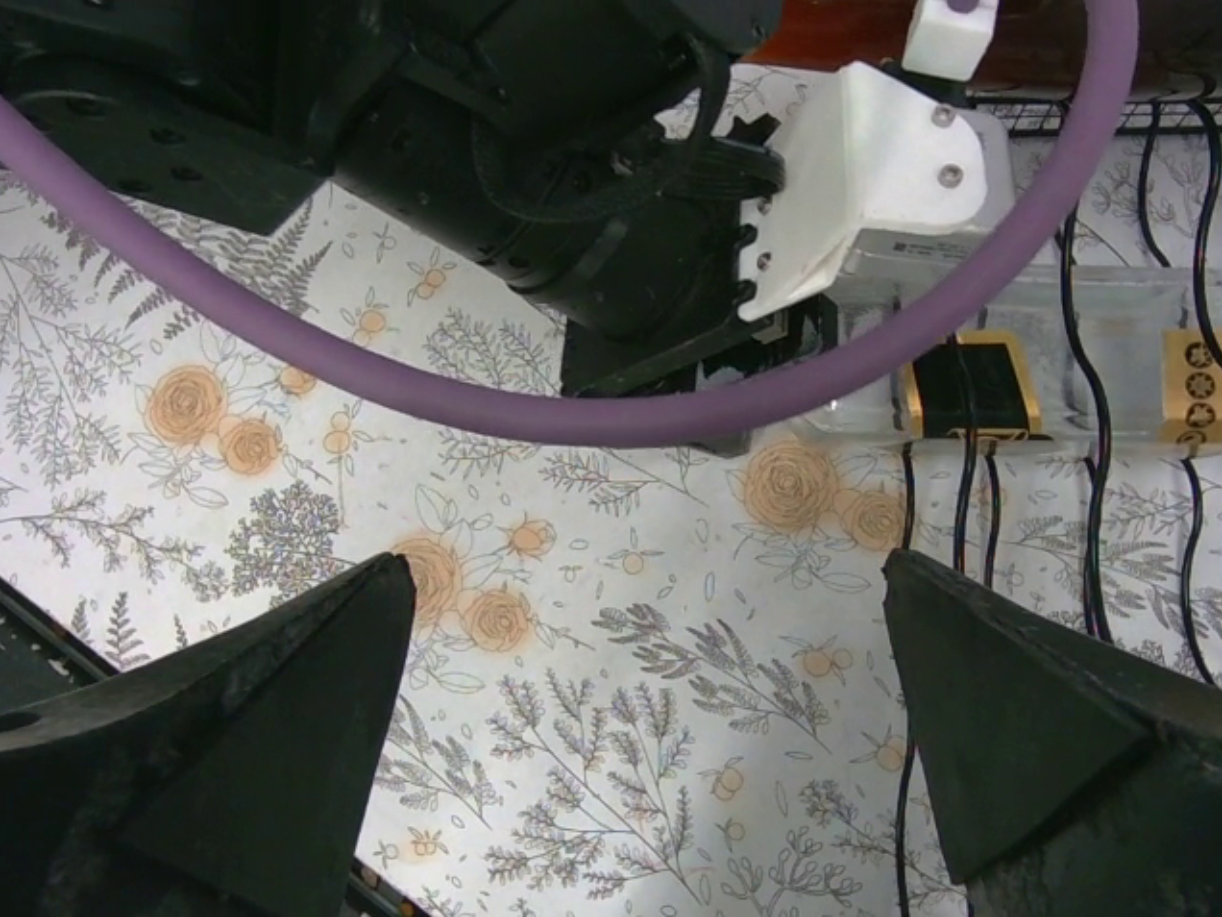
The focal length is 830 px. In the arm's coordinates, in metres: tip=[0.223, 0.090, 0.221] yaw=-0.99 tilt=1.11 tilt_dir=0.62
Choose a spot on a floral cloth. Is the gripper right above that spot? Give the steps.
Floral cloth: at (646, 752)
Going straight down, the gripper lands at: (691, 624)
Gap right in the image ≈ -0.019 m
Gap up in the image ≈ -0.053 m
Image right, in the arm's axes = (cos(yaw), sin(yaw)) = (cos(-0.99), sin(-0.99)) = (0.549, -0.836)
Image up, in the arm's axes = (-sin(yaw), cos(yaw)) = (0.836, 0.549)
Move = gap right × image right + gap up × image up = -0.019 × (0.549, -0.836) + (-0.053) × (0.836, 0.549) = (-0.055, -0.013) m
Target = tip + move = (0.223, 0.090) + (-0.055, -0.013) = (0.168, 0.077) m
Length of the move = √((-0.055)² + (-0.013)²) = 0.057 m
Lined up (within 0.02 m)? 0.057 ≥ 0.02, so no
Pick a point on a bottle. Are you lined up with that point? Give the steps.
Bottle: at (1007, 364)
Going straight down, the gripper lands at: (691, 624)
Gap right in the image ≈ 0.115 m
Gap up in the image ≈ 0.085 m
Image right, in the arm's axes = (cos(yaw), sin(yaw)) = (cos(-0.99), sin(-0.99)) = (0.549, -0.836)
Image up, in the arm's axes = (-sin(yaw), cos(yaw)) = (0.836, 0.549)
Move = gap right × image right + gap up × image up = 0.115 × (0.549, -0.836) + 0.085 × (0.836, 0.549) = (0.134, -0.049) m
Target = tip + move = (0.223, 0.090) + (0.134, -0.049) = (0.357, 0.041) m
Length of the move = √(0.134² + (-0.049)²) = 0.143 m
Lined up (within 0.02 m)? 0.143 ≥ 0.02, so no
